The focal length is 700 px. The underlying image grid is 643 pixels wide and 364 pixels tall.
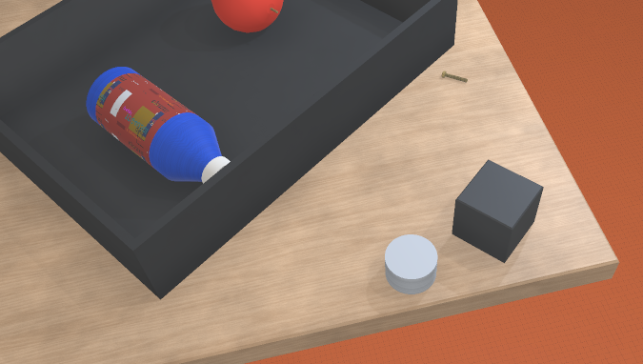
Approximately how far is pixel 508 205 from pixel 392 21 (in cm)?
30.4

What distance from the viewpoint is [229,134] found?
2.247 ft

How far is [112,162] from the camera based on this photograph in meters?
0.68

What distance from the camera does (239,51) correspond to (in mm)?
759

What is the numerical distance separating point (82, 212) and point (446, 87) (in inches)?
14.39

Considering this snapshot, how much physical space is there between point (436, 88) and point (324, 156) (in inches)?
5.57

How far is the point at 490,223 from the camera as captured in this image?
0.55m

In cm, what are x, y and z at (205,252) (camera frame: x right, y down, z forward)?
(-9.8, 6.0, 59.4)

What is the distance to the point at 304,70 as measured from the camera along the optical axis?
2.403 feet

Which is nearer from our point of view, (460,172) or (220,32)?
(460,172)

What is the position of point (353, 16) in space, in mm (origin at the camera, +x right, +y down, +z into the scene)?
(36, -183, 779)

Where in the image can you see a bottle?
[154,126]

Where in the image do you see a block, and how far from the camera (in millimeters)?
(496, 210), 544 millimeters

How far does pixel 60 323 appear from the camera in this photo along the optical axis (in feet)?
1.89

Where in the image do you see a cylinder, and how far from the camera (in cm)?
(411, 264), 55.2 cm

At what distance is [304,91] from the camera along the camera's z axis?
713mm

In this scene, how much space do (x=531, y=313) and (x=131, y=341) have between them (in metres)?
1.19

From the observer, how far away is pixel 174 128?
2.002ft
